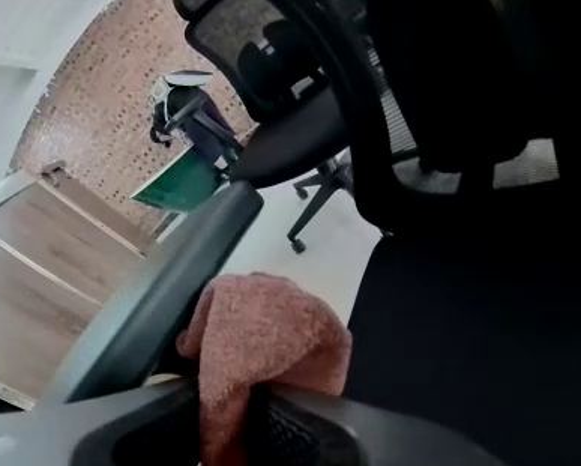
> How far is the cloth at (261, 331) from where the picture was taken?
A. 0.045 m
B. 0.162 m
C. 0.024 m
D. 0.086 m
D.
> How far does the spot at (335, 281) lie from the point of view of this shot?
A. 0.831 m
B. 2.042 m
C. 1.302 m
A.
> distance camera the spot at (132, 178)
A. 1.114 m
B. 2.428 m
B.
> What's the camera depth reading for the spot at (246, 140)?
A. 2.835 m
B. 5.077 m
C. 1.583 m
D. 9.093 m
A.
